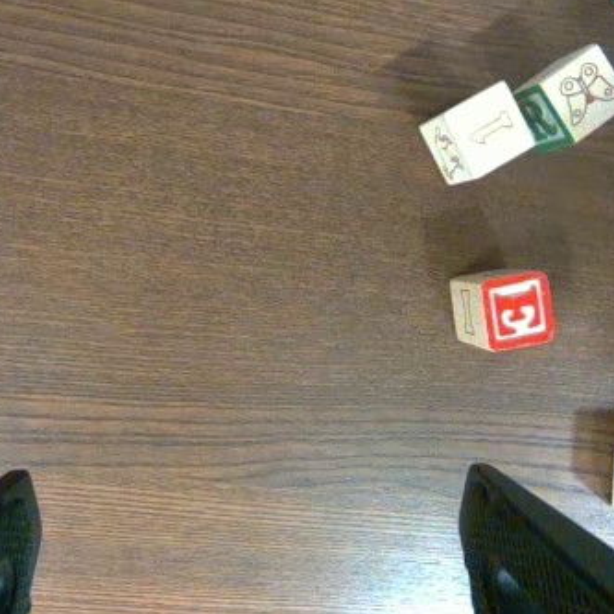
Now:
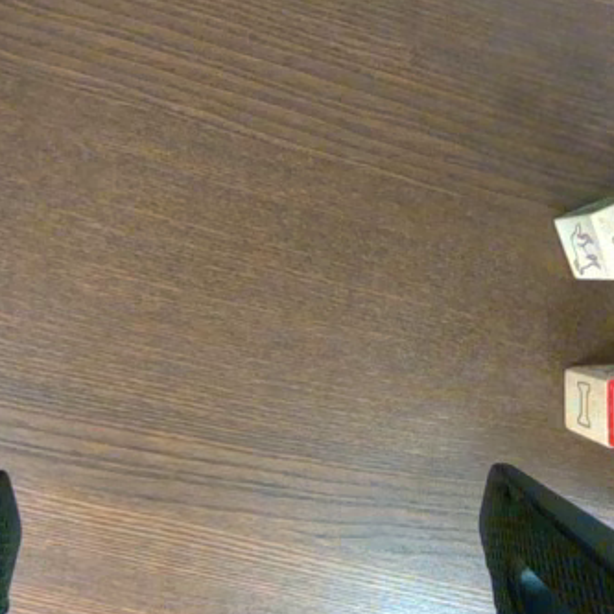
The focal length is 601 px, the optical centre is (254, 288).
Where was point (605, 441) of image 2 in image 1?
[487, 345]
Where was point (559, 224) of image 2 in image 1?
[423, 130]
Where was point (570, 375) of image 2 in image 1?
[454, 285]
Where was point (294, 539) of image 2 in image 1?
[192, 486]
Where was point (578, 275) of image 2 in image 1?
[449, 181]
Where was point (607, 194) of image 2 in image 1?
[470, 93]
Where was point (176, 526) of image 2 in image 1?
[68, 488]
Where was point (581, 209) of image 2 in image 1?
[443, 112]
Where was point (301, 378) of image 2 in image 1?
[176, 323]
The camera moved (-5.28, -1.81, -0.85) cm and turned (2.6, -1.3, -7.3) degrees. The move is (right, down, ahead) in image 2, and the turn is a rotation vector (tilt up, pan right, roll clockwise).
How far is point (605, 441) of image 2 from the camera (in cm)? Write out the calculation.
In image 1: (487, 345)
Lens distortion: small
Without the rotation = (487, 345) rotated by (-2.6, 1.3, 7.3) degrees = (493, 404)
Parallax in x = 493 - 605 = -112 px
Pixels from centre = 493 - 254 = 239 px
Depth = (focal length · move right - pixels from centre · move ahead) / parallax = (601 · (-5.28) - 239 · (-0.85)) / (-112) = (-3173.28 - (-203.15)) / (-112) = -2970.13 / (-112) = 26.5 cm
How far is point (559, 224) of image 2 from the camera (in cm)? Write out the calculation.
In image 1: (423, 130)
Lens distortion: small
Without the rotation = (423, 130) rotated by (-2.6, 1.3, 7.3) degrees = (453, 181)
Parallax in x = 453 - 559 = -106 px
Pixels from centre = 453 - 254 = 199 px
Depth = (focal length · move right - pixels from centre · move ahead) / parallax = (601 · (-5.28) - 199 · (-0.85)) / (-106) = (-3173.28 - (-169.15)) / (-106) = -3004.13 / (-106) = 28.3 cm
